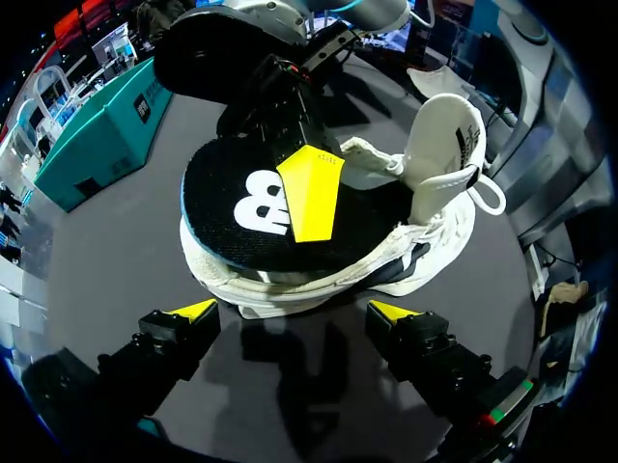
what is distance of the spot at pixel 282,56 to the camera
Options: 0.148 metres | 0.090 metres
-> 0.090 metres
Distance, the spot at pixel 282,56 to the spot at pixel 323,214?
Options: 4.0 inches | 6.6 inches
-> 4.0 inches
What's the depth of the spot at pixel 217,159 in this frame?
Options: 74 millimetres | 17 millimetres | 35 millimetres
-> 74 millimetres
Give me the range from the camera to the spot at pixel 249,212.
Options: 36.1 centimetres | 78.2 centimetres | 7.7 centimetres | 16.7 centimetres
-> 7.7 centimetres
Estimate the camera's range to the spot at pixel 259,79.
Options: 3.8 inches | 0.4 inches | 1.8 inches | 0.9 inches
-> 3.8 inches
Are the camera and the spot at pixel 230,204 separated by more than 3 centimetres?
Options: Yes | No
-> Yes
